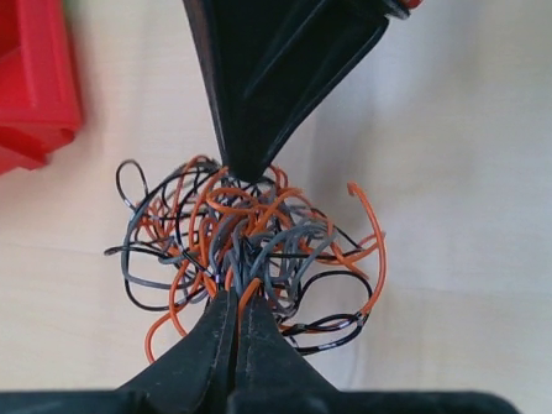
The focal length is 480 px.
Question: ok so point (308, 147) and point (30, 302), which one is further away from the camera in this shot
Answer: Point (30, 302).

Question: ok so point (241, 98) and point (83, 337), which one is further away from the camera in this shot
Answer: Point (83, 337).

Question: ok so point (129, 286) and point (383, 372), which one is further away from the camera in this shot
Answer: Point (129, 286).

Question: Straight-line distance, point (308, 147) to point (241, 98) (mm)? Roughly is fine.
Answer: About 112 millimetres.

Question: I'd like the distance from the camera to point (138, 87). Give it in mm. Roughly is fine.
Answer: About 337 millimetres.

